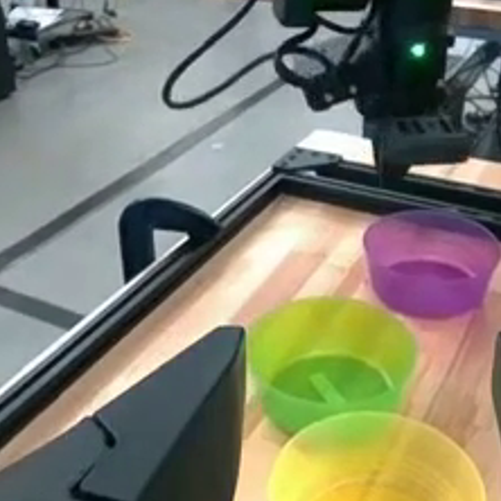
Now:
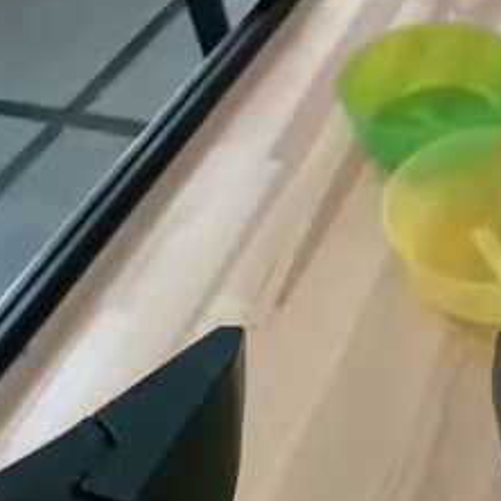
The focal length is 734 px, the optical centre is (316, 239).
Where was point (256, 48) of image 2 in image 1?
[177, 282]
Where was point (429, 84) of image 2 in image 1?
[332, 352]
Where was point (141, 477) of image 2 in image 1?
on the gripper
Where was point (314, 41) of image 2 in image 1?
[232, 288]
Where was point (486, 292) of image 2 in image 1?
out of view
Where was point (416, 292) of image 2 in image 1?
out of view
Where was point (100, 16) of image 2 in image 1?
[28, 190]
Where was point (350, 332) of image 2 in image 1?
out of view
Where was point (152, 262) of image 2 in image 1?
hidden
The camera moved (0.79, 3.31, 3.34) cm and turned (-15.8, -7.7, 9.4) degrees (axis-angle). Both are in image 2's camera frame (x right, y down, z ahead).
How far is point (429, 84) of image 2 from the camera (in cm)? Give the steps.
Match in image 1: (332, 352)
Lens distortion: small
Corrected for the turn = (332, 352) rotated by (15.8, 7.7, -9.4) degrees = (433, 137)
Parallax in y = 137 - 84 = 53 px
Pixels from centre = 137 - 239 = -102 px
Depth = (focal length * move down - pixels from centre * move ahead) / parallax = (734 * 3.31 - (-102) * 3.34) / 53 = (2429.54 - (-340.68)) / 53 = 2770.22 / 53 = 52.3 cm
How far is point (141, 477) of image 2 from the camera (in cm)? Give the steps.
Match in image 1: it moves with the camera, so can't triangulate
Depth by eye ≈ 6.4 cm
